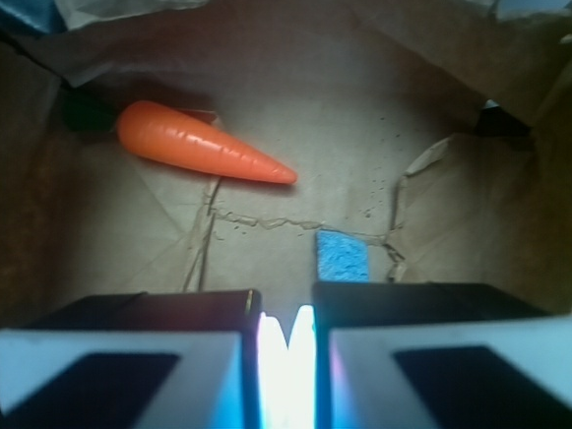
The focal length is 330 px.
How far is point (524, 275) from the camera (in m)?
0.16
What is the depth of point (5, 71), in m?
0.13
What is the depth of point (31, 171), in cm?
16.4
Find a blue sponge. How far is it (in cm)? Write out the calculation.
Position in the image: (343, 254)
Opposite edges: (318, 256), (367, 256)
Size in pixels = 367 - 318 = 49 px
Real size ≈ 2.7 cm
Depth = focal length · real size / size in pixels = 330 · 2.7 / 49 = 18.2 cm
